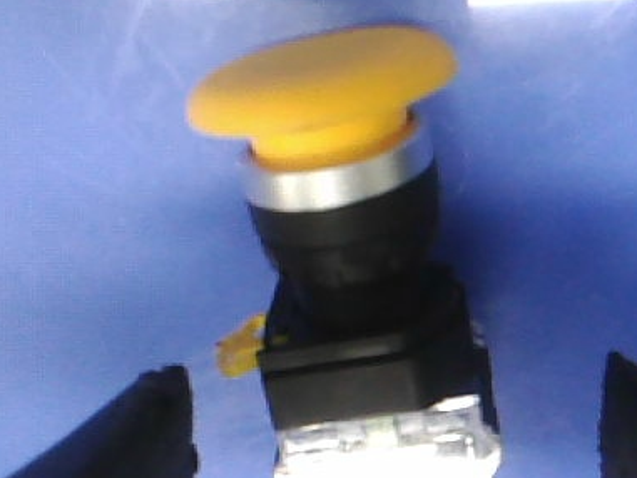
From the viewpoint of this photo, point x=214, y=336 is 15.1 centimeters away.
The estimated depth of point x=254, y=320 from the camera is 13.5 centimeters.
Comparing point x=388, y=271 and point x=270, y=438, the more distant object is point x=270, y=438.
Measured from the camera, point x=582, y=156 is 12.9 centimeters away.
Point x=270, y=438 and point x=388, y=271 are 5.6 centimeters apart.
Along the camera's viewing axis, point x=522, y=328 is 14.2 centimeters out.
The 3D distance between point x=582, y=156 and point x=214, y=336 comes to 7.2 centimeters.
The distance from the camera to point x=71, y=274 is 14.9 centimeters.
